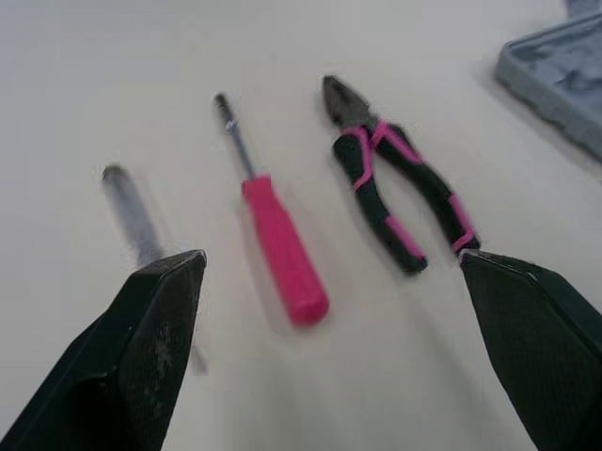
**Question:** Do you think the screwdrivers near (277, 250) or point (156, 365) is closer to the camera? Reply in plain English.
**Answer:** The closer one is point (156, 365).

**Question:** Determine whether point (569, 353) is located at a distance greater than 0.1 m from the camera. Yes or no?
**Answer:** no

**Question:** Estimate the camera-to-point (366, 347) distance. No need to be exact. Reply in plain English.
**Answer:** Roughly 0.17 m from the viewpoint.

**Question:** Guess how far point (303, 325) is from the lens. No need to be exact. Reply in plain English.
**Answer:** The camera is 0.18 m from point (303, 325).

